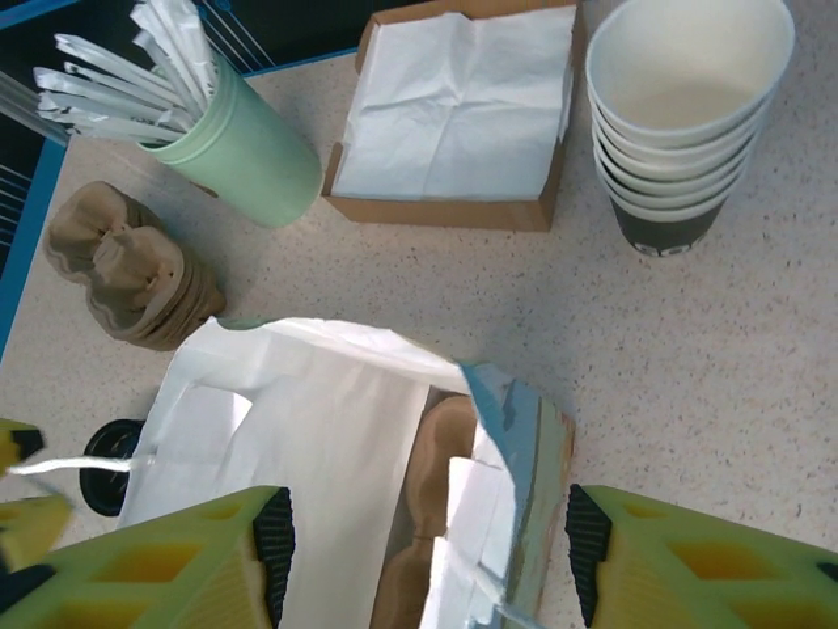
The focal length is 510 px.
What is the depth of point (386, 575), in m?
0.379
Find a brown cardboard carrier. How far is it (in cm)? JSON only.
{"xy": [530, 215], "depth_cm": 42.0}
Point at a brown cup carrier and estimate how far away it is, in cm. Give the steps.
Position in the image: (126, 239)
Opposite edges: (91, 309), (166, 234)
Size in pixels = √((166 − 91)² + (309 − 234)²) = 106 px
Physical size ≈ 10.5 cm
Depth = focal length × physical size ÷ size in pixels = 510 × 10.5 ÷ 106 = 50.5 cm
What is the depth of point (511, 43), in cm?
46.1
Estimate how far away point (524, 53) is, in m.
0.452
